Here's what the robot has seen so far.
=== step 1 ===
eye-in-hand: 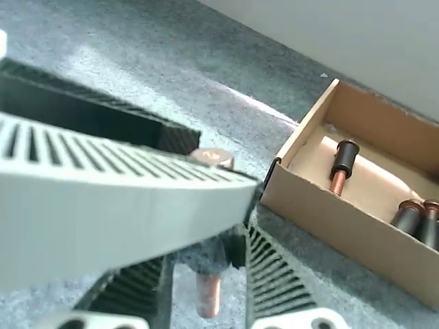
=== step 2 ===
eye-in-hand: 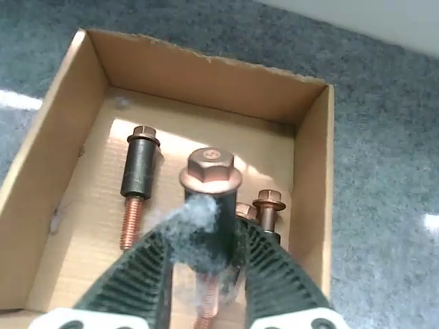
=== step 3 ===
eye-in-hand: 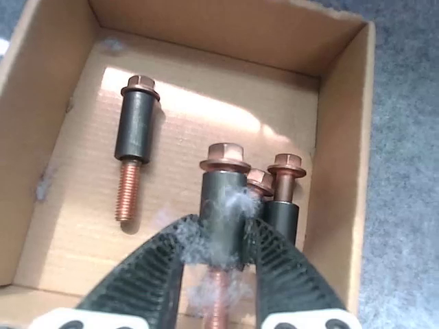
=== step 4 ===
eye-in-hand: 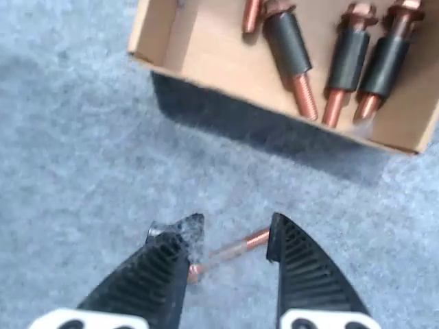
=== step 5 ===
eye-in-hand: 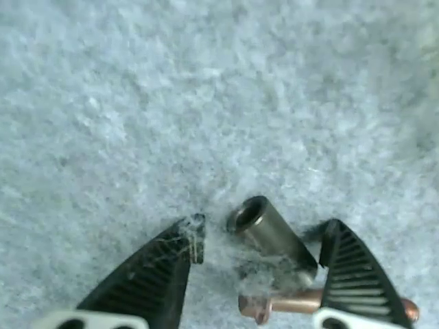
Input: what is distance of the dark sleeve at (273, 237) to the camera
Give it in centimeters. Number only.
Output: 10.2
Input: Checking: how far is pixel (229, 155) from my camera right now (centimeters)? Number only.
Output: 10.4
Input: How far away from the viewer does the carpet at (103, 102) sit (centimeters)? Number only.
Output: 9.7
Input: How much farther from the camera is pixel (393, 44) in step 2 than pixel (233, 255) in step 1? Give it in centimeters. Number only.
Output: 17.3
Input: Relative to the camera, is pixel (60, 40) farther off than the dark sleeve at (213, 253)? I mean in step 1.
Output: Yes
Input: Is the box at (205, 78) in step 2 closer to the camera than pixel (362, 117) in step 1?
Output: Yes
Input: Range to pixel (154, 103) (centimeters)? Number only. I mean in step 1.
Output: 31.3
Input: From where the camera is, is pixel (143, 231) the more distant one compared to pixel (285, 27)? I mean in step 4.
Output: Yes
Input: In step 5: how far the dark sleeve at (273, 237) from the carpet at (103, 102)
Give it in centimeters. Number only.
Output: 6.9
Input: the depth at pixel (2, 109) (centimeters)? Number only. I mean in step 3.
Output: 12.0
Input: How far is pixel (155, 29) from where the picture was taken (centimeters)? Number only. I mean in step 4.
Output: 15.9
